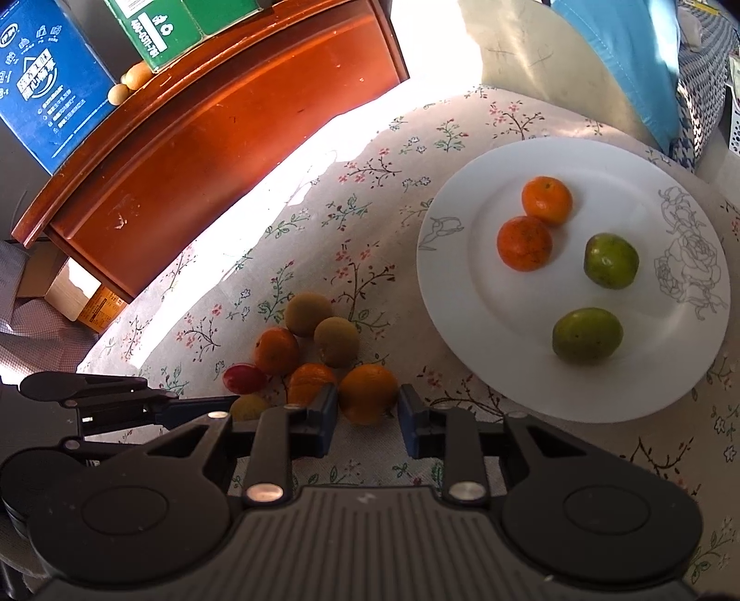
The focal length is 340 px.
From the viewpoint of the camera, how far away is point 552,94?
0.236 m

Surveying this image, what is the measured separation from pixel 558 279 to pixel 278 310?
0.606 ft

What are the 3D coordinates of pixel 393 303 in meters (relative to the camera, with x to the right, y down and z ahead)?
(0.018, -0.005, 0.211)

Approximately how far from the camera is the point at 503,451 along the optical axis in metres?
0.082

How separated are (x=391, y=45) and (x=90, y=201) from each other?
15.17 inches

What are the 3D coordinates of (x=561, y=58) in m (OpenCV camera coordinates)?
(0.167, -0.214, 0.197)

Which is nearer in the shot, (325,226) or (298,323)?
(298,323)

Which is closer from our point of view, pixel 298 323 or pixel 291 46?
pixel 298 323

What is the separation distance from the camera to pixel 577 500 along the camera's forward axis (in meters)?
0.047

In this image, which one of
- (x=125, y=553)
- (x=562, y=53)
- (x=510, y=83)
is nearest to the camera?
(x=125, y=553)

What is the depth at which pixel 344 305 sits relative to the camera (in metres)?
0.221

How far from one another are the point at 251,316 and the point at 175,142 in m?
0.202

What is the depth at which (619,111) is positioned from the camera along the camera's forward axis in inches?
7.34

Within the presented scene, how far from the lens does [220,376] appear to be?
0.229 m

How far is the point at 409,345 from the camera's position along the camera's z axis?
19.2cm

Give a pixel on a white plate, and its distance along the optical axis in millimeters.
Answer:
(467,323), 172 millimeters

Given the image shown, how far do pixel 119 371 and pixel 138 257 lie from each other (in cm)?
12.7

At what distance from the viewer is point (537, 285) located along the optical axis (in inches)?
6.86

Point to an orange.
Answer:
(367, 393)

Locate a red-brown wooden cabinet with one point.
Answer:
[222,138]
